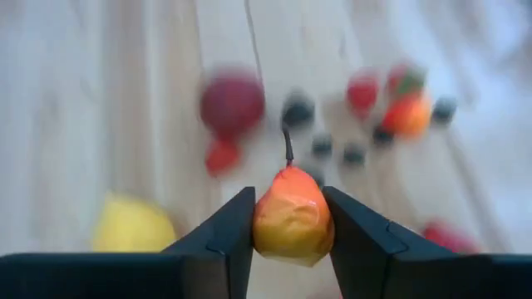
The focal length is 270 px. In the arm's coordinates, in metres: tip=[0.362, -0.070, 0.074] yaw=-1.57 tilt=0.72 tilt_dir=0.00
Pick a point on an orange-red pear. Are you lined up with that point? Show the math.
Orange-red pear: pixel (292, 220)
Going straight down, the gripper lands at: (292, 198)
Offset right in the image ≈ -0.003 m
Offset up in the image ≈ -0.012 m
Image right, in the arm's axes = (cos(yaw), sin(yaw)) = (cos(-1.57), sin(-1.57)) = (0.001, -1.000)
Image up, in the arm's axes = (-sin(yaw), cos(yaw)) = (1.000, 0.001)
Move = offset right × image right + offset up × image up = -0.003 × (0.001, -1.000) + (-0.012) × (1.000, 0.001) = (-0.012, 0.003) m
New position = tip + move = (0.362, -0.070) + (-0.012, 0.003) = (0.350, -0.067) m
Distance to move = √((-0.012)² + 0.003²) = 0.012 m
Lined up (within 0.02 m)? 0.012 < 0.02, so yes
